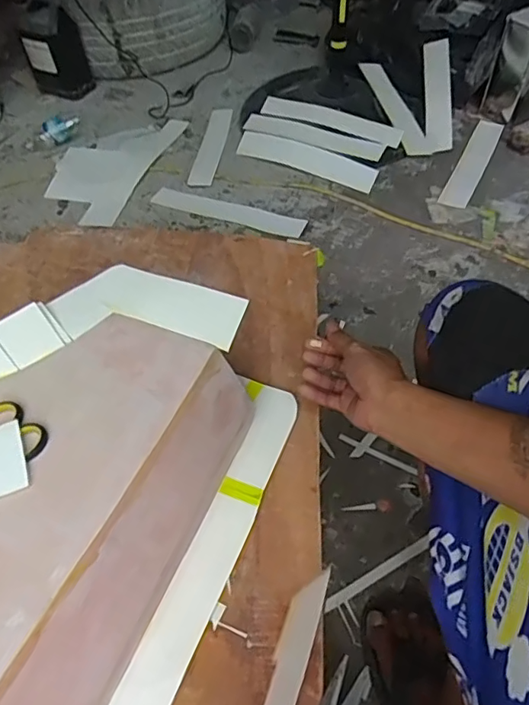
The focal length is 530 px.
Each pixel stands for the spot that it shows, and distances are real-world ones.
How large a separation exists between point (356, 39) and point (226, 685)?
1488 millimetres

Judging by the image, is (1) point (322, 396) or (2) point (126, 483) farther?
(1) point (322, 396)

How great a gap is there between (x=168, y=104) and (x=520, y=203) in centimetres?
96.4

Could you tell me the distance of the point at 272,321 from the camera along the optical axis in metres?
0.677

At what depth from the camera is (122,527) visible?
0.401 metres

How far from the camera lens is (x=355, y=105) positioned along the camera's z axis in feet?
4.268

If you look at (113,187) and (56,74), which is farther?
(56,74)

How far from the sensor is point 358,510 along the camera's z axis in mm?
765

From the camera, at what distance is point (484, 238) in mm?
1105

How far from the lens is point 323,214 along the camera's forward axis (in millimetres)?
1191

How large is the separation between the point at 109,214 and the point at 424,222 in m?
0.698

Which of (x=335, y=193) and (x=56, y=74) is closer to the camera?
(x=335, y=193)

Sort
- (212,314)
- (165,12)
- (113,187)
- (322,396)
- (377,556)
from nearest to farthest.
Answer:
(212,314), (322,396), (377,556), (113,187), (165,12)

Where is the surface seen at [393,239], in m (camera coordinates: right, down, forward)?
(0.273, -0.240, 1.122)

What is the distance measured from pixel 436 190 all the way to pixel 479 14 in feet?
1.956

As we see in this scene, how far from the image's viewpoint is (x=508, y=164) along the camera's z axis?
1257 mm

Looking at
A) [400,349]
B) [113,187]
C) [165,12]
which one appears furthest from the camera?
[165,12]

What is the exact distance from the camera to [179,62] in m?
1.608

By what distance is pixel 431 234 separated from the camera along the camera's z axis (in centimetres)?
111.5

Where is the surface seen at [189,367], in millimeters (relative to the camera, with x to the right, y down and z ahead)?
(-66, 13, 469)

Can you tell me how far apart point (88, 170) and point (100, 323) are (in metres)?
0.945

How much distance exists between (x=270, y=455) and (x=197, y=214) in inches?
30.87

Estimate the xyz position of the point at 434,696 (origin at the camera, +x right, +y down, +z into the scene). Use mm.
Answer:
(170, 344, 530)
